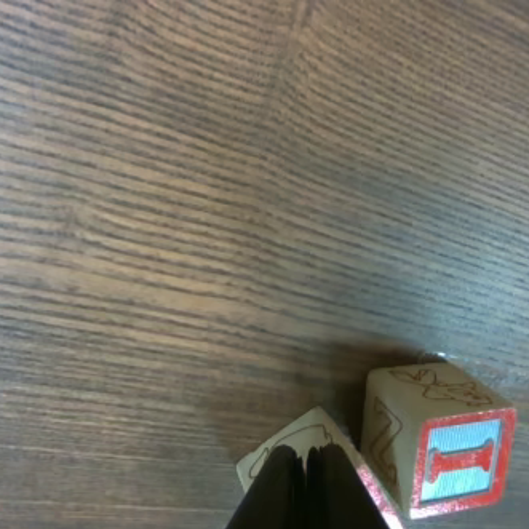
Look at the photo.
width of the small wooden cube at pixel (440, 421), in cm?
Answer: Approximately 4.1 centimeters
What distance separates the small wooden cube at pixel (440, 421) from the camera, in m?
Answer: Approximately 0.129 meters
